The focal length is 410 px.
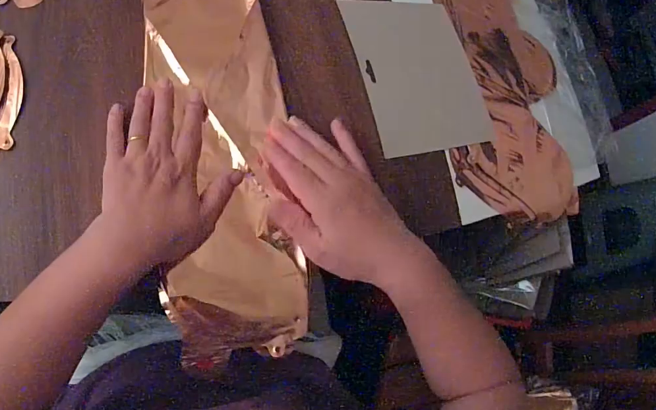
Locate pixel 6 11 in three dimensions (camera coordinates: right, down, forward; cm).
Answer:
(-32.6, -20.0, 28.5)

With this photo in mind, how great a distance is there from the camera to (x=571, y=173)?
531 mm

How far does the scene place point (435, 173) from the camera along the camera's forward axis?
427 millimetres

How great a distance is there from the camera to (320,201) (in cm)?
31.5

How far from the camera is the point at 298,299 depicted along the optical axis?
34.7cm

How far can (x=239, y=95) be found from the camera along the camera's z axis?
1.174 feet

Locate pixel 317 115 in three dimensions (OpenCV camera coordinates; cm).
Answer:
(-0.9, -8.6, 38.3)

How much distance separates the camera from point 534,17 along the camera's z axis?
0.562 metres

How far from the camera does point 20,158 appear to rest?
0.277 metres

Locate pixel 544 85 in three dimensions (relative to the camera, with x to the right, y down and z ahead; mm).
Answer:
(337, -160, 530)

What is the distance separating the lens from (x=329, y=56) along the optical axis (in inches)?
15.85

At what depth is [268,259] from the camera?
1.133ft
